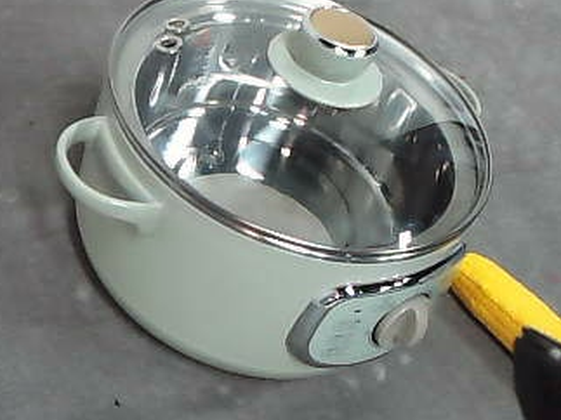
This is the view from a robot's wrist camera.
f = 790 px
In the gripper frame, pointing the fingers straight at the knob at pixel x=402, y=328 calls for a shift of 8.5 centimeters to the right and 14.9 centimeters down.
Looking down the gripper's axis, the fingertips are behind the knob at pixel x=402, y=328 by 27.2 centimeters.
